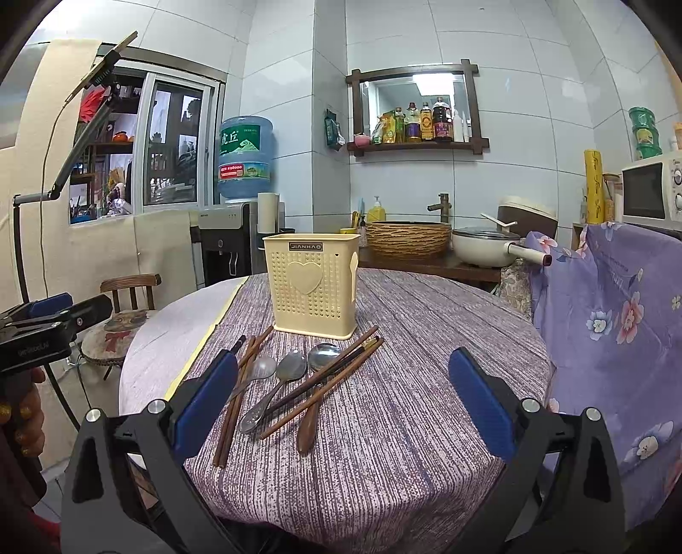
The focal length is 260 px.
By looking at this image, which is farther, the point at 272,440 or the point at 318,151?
the point at 318,151

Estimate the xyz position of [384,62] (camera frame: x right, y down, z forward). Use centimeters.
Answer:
(25.4, -127.3, 116.8)

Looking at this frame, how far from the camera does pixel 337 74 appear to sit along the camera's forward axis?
3.874 ft

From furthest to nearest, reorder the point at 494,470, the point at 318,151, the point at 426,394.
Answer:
the point at 318,151 > the point at 426,394 > the point at 494,470

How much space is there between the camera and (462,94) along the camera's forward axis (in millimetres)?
1051

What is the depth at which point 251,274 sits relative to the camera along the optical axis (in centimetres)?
105.6

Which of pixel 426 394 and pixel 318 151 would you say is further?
pixel 318 151

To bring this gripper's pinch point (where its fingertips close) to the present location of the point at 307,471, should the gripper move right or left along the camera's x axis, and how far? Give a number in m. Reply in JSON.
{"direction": "left", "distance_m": 0.028}

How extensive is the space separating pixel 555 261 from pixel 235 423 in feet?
3.129

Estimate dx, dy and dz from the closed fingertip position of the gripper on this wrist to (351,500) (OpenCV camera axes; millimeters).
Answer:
(6, 124, 6)

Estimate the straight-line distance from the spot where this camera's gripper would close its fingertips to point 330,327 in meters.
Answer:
0.271

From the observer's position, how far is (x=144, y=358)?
0.297 meters

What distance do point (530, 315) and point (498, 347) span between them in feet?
1.802

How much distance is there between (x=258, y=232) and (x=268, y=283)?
409 mm

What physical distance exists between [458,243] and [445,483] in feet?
2.873

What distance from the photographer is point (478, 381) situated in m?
0.081

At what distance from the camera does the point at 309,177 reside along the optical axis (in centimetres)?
111.5

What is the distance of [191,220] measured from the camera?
3.550 ft

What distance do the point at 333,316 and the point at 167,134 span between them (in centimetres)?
123.7

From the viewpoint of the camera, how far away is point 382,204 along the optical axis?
1398 mm

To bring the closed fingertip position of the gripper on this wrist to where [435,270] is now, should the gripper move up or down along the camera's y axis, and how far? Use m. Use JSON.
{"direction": "up", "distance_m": 0.055}

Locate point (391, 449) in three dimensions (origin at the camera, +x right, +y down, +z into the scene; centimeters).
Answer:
(4.3, 14.8, 18.5)

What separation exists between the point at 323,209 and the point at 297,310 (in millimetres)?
901

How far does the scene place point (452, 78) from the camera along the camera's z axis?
1.044 metres

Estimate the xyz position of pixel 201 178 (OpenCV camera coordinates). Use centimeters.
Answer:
(-70.7, -49.0, 112.3)

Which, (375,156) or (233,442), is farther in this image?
(375,156)

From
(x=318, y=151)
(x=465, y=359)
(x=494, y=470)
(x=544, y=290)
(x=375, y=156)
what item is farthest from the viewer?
(x=375, y=156)
